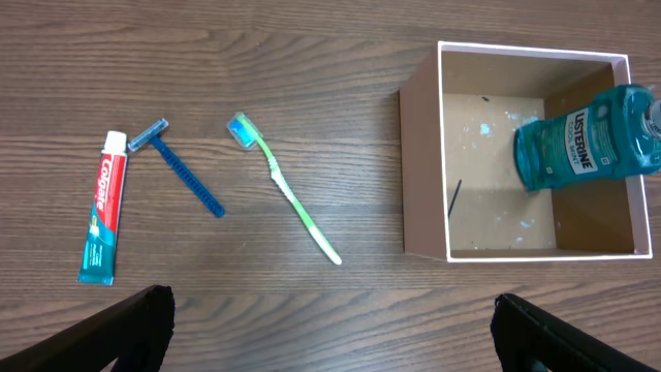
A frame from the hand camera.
the toothbrush at pixel x=242, y=128 from gripper fingertips (cm): 28.2
the toothpaste tube at pixel x=97, y=269 from gripper fingertips (cm): 31.0
the blue razor at pixel x=148, y=135 from gripper fingertips (cm): 30.5
the bottle at pixel x=593, y=144 from gripper fingertips (cm): 31.0
